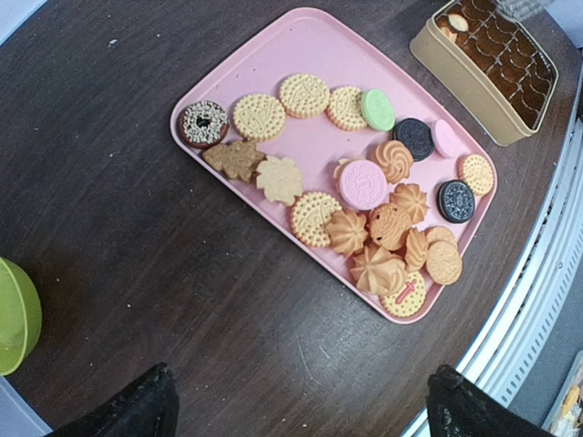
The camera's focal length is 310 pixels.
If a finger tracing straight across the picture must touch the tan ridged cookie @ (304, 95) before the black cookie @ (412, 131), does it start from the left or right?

left

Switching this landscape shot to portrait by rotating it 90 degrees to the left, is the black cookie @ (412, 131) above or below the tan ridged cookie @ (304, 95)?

above

